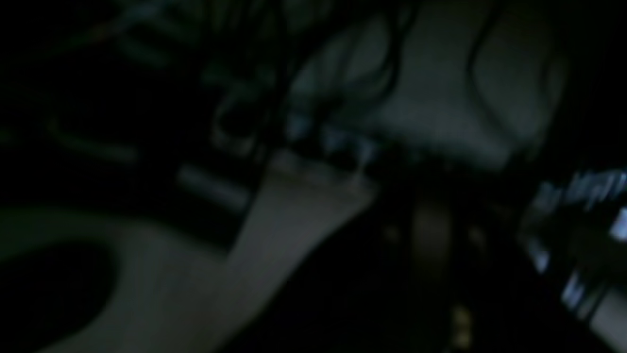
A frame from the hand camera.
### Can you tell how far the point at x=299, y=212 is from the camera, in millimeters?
688 mm

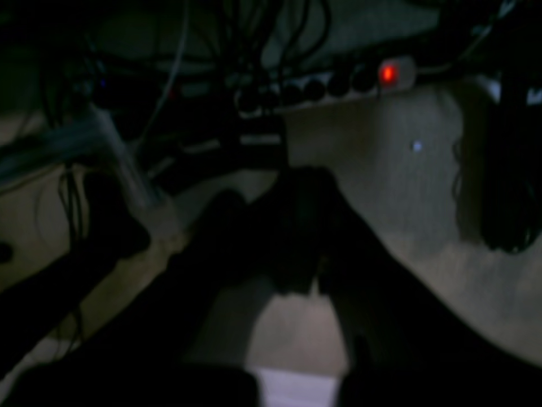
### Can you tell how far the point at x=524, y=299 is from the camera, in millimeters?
634 mm

